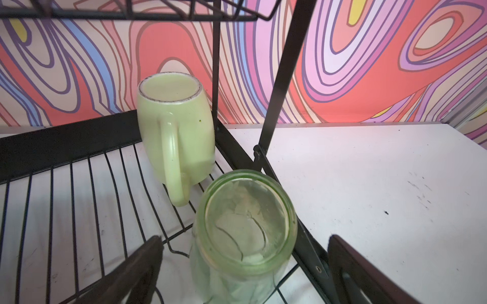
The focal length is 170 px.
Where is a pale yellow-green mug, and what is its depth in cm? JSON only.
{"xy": [173, 108], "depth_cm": 14.8}
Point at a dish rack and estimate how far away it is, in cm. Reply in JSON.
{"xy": [61, 153], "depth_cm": 20.4}
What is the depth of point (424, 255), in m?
0.221
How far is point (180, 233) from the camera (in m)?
0.188
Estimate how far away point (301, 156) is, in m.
0.313
